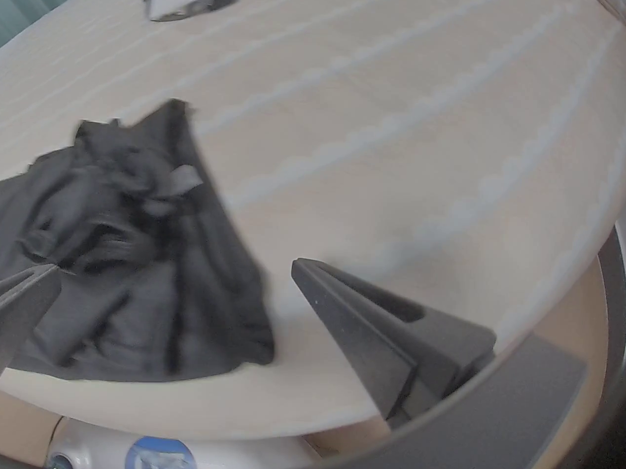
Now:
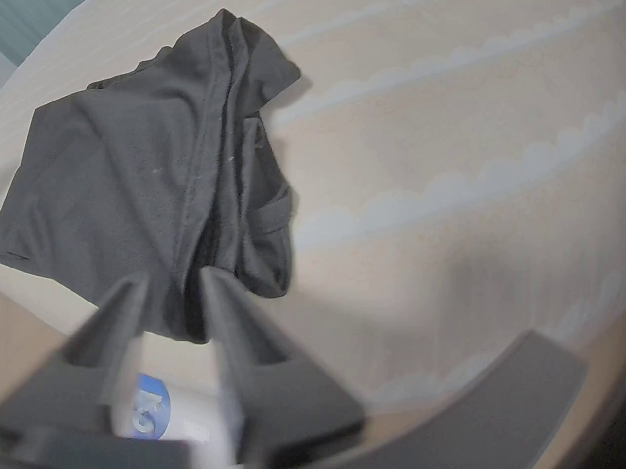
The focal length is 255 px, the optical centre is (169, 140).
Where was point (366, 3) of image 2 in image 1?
[301, 71]
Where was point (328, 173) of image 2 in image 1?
[287, 250]
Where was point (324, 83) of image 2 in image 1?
[272, 161]
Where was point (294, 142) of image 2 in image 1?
[254, 223]
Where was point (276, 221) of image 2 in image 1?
[253, 300]
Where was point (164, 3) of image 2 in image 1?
[99, 56]
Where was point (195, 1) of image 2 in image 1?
[132, 57]
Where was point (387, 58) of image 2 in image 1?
[325, 132]
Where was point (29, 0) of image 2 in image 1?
out of view
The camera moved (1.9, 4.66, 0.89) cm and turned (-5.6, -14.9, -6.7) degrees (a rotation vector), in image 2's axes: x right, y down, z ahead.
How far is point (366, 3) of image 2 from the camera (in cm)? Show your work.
In image 1: (301, 71)
Lens distortion: too large to triangulate
Estimated depth ≈ 16.0 cm
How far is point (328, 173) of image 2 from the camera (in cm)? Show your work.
In image 1: (287, 250)
Lens distortion: too large to triangulate
Estimated depth ≈ 11.3 cm
